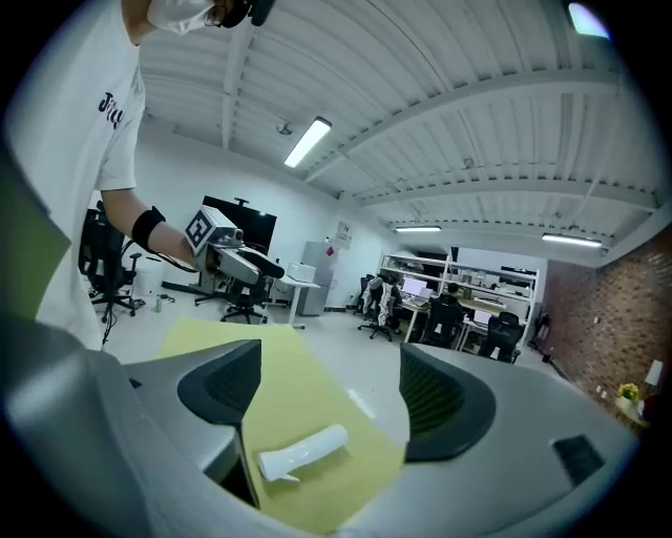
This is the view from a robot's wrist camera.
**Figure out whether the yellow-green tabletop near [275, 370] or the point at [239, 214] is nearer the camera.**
The yellow-green tabletop near [275, 370]

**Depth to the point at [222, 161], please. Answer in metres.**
2.13 m

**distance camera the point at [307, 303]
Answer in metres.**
2.92 m

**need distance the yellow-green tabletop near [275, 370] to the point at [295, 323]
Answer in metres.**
2.19 m

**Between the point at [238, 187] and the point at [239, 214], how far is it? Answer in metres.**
0.71 m

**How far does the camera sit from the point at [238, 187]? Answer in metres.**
2.38 m

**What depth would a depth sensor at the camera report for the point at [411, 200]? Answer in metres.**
2.60 m

